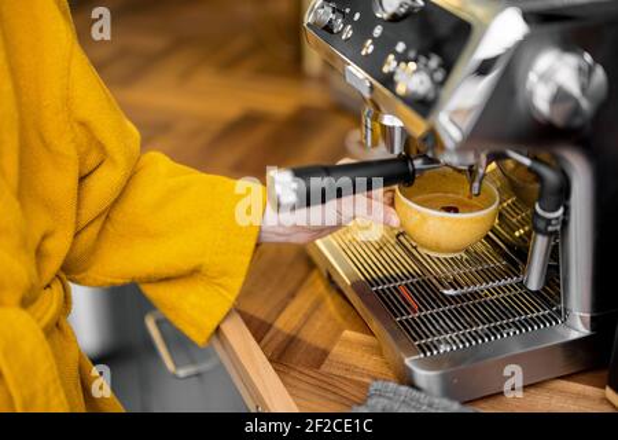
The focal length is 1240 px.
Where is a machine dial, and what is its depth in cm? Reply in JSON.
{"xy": [566, 88], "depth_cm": 98.3}
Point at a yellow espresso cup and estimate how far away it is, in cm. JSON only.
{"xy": [445, 212], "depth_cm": 115.9}
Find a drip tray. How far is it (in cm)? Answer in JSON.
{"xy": [448, 290], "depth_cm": 118.0}
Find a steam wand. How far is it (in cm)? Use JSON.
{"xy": [543, 217], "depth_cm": 107.0}
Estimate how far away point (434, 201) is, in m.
1.224
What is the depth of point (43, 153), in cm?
118.0
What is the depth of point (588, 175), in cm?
105.3
